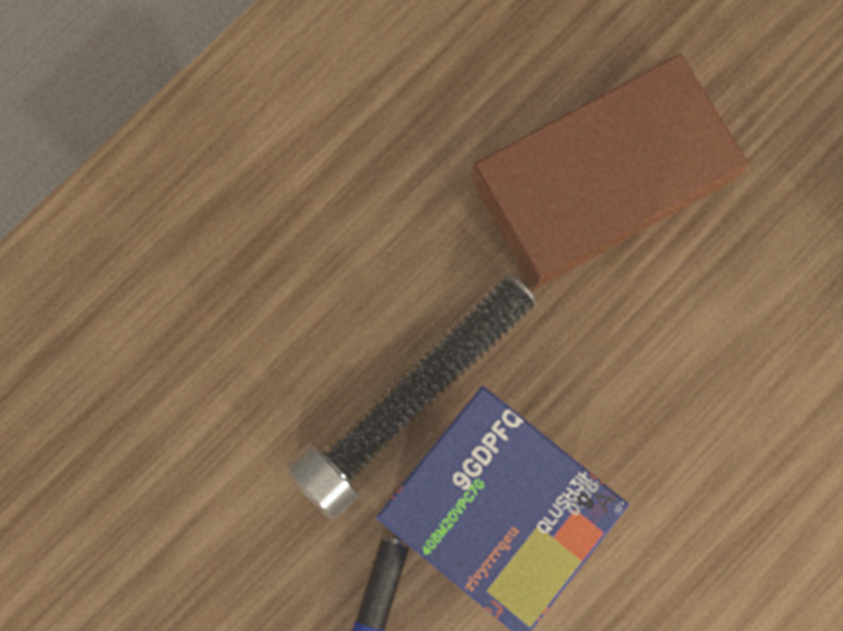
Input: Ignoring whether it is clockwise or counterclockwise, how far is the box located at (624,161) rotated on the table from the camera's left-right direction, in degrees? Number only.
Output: 29
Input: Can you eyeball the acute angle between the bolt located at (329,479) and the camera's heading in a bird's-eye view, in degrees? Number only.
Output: 44
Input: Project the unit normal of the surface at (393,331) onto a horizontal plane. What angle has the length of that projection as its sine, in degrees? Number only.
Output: 0
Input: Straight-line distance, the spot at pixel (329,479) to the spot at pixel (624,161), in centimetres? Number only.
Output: 14.7
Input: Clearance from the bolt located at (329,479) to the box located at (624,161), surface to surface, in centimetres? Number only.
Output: 0.4
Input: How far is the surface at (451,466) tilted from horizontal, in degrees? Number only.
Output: 0
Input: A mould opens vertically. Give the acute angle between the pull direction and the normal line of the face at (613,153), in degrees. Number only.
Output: 0
